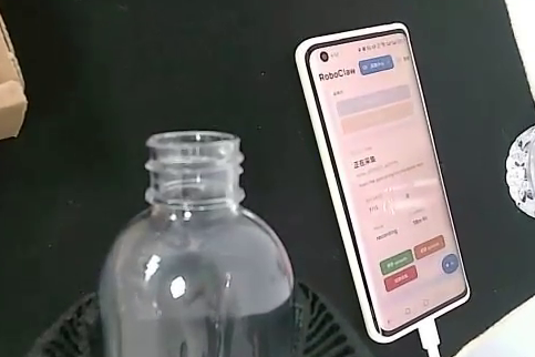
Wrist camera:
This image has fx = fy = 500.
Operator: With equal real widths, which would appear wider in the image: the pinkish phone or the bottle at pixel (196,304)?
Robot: the bottle
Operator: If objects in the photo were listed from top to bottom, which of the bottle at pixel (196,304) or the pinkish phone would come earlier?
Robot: the pinkish phone
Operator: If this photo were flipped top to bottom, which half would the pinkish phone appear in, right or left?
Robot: right
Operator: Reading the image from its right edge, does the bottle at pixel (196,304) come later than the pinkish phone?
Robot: yes
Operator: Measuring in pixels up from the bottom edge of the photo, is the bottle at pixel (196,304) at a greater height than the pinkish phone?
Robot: no
